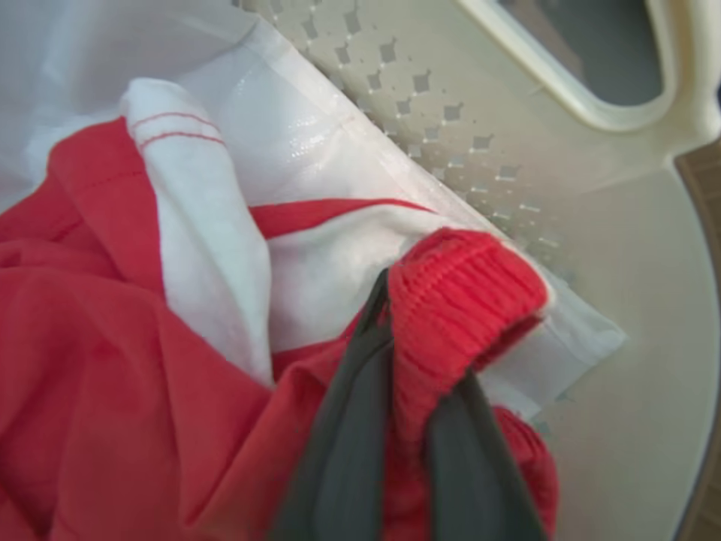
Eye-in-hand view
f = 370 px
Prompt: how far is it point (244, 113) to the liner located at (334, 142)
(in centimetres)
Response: My estimate is 3.2 centimetres.

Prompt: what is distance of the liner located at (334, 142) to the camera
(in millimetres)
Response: About 127 millimetres from the camera.

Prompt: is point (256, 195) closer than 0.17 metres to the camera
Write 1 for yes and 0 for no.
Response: 1

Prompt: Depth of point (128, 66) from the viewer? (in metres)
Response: Estimated at 0.113 metres.

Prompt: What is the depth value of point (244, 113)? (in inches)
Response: 4.9 inches from the camera.

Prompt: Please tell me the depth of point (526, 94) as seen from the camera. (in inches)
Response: Depth: 3.1 inches.

